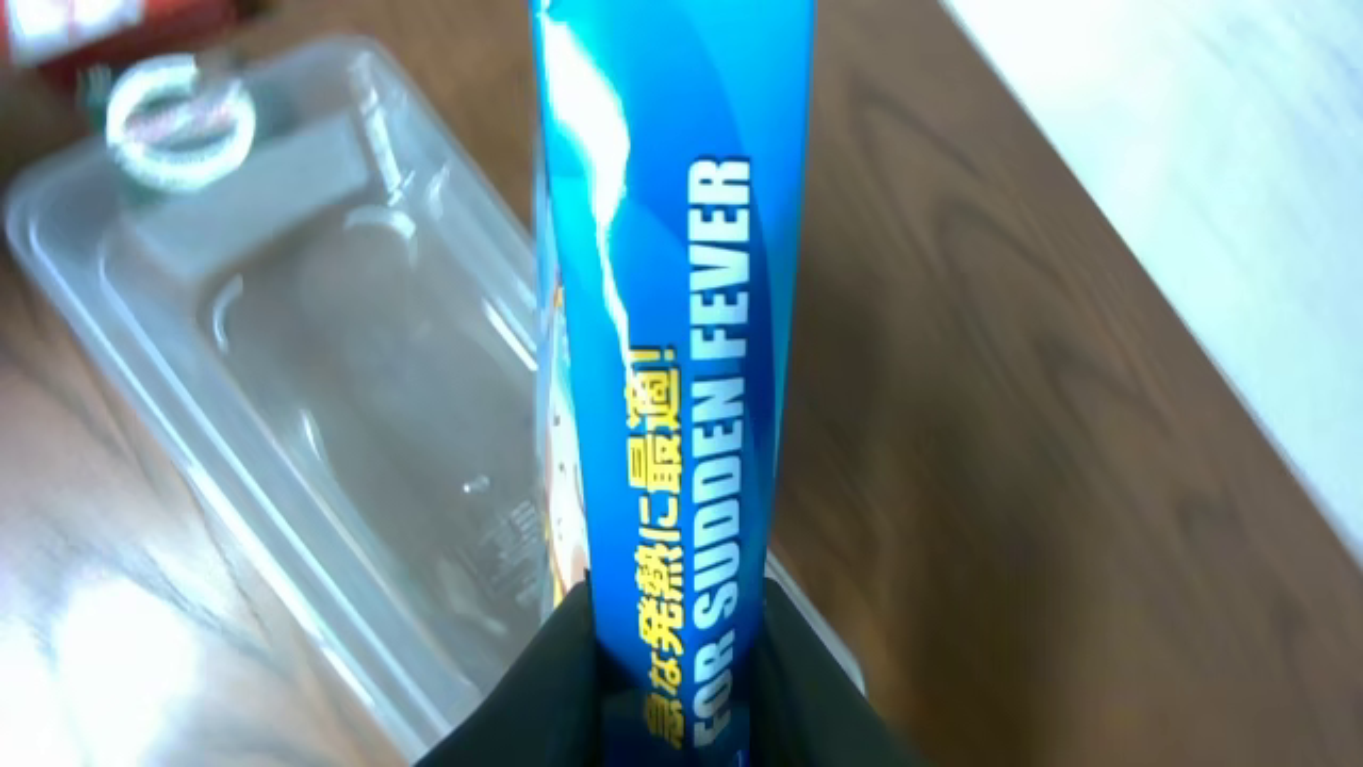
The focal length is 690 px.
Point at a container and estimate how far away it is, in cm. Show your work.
Pixel: (294, 299)
Opposite edges: (192, 487), (523, 233)
Size in pixels = sqrt((523 - 192)**2 + (487 - 233)**2) = 417 px
True size ~ 18.6 cm
Distance = focal length * true size / size in pixels = 690 * 18.6 / 417 = 30.8 cm
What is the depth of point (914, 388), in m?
0.394
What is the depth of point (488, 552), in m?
0.319
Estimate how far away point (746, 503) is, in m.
0.070
